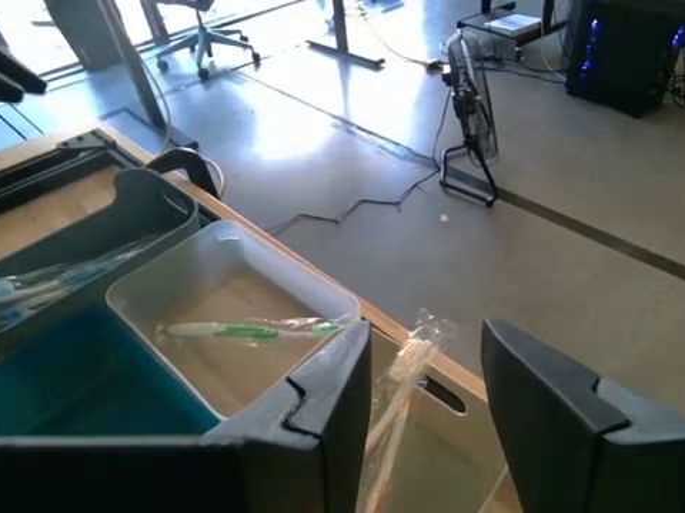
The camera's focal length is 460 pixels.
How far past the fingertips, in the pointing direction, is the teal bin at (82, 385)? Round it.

22 centimetres.

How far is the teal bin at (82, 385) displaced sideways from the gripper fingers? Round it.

Left: 27 centimetres.

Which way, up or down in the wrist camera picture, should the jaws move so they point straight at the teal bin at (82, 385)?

Down.

